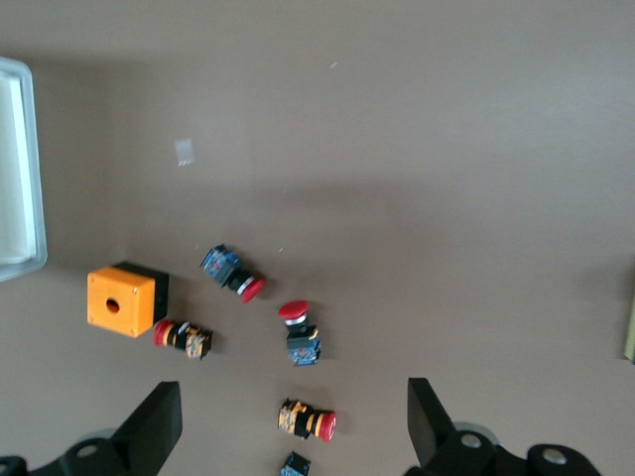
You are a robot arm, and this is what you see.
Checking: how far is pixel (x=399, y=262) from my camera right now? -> Roughly 45.8 cm.
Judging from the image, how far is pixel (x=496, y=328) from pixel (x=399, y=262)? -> Roughly 13.7 cm.
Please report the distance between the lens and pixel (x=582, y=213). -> Roughly 39.8 cm.
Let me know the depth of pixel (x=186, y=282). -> Roughly 53.9 cm.
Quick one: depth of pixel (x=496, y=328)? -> Roughly 44.9 cm.
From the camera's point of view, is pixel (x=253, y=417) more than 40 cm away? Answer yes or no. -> Yes.
